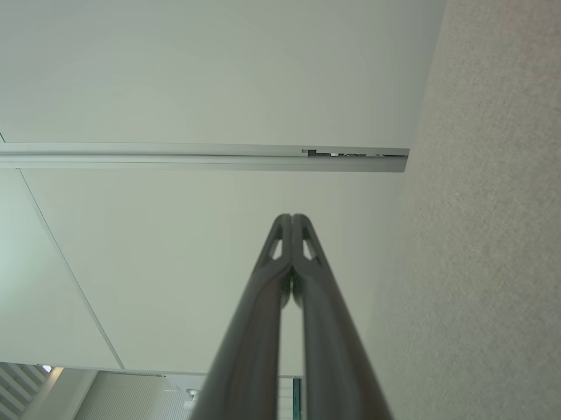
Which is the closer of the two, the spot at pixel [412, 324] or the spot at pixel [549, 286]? The spot at pixel [549, 286].
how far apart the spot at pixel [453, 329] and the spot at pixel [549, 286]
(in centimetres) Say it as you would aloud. Eleven centimetres.
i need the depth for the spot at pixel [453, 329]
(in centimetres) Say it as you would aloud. Twenty-four centimetres.
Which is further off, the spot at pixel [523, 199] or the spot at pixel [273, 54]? The spot at pixel [273, 54].
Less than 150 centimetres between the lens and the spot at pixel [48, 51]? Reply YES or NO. YES.
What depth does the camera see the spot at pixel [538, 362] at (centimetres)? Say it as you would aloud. Fifteen centimetres.
